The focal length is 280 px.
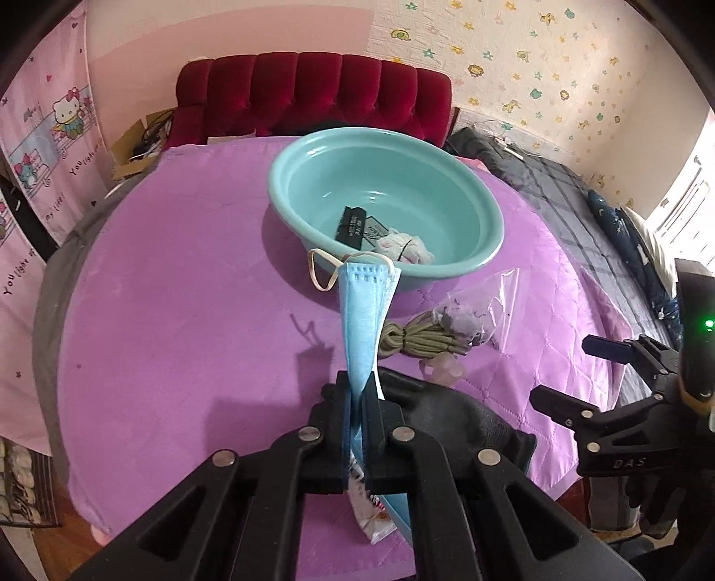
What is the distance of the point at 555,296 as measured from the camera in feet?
1.150

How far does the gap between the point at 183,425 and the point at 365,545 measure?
0.201m

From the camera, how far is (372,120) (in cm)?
99.8

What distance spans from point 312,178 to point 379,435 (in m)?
0.335

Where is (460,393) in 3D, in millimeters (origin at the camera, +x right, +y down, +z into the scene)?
(102, 81, 239)

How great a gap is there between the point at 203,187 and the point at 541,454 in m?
0.596

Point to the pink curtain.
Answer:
(40,179)

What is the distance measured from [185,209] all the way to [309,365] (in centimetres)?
29.2

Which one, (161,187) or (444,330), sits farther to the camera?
(161,187)

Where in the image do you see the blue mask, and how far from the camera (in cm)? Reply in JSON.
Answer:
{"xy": [364, 313], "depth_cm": 11.5}

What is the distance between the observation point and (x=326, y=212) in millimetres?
357

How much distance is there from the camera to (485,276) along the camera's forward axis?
349 millimetres

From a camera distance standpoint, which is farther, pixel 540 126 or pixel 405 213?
pixel 540 126

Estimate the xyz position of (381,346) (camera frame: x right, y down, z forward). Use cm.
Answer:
(2.8, 3.5, 25.7)

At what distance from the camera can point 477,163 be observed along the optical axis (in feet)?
1.944

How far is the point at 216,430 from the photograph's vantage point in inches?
8.33

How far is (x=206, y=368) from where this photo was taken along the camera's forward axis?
9.34 inches

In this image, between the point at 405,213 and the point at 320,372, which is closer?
the point at 320,372

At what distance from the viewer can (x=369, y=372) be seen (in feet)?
0.365
